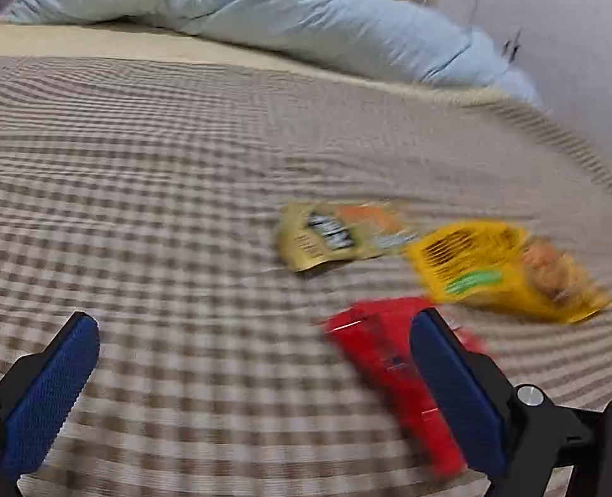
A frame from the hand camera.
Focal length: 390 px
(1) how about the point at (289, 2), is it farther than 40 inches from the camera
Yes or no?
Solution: no
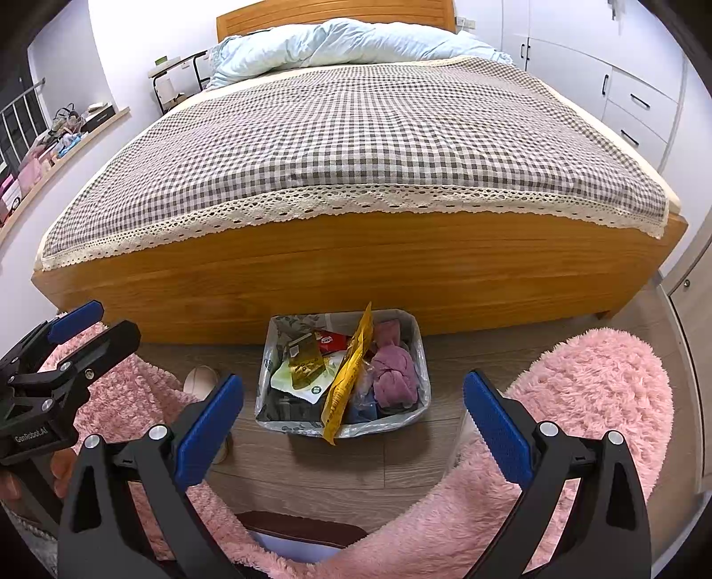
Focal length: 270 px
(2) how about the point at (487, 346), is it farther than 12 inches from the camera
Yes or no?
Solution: yes
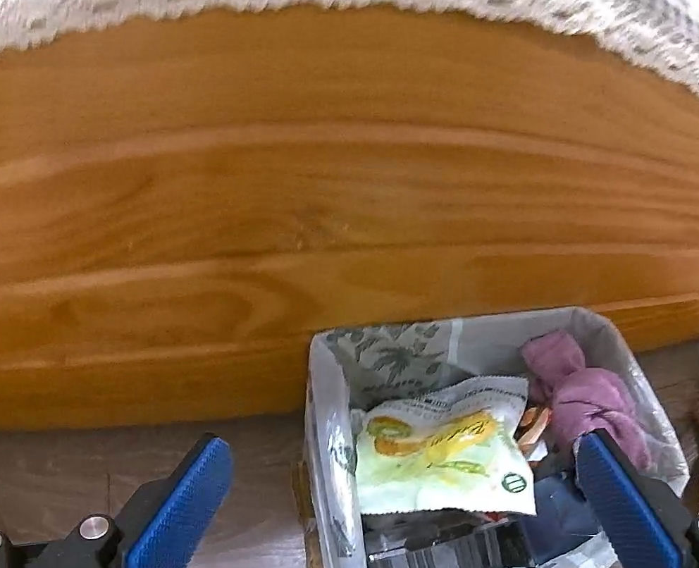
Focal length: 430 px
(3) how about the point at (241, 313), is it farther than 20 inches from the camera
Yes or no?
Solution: no
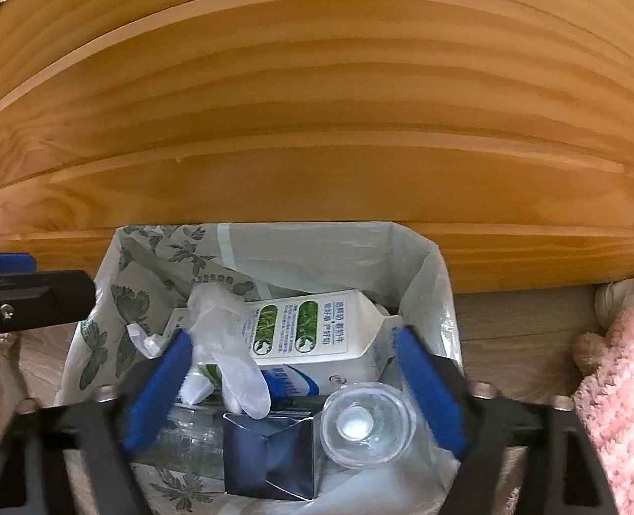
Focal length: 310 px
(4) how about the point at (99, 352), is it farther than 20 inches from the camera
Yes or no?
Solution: no
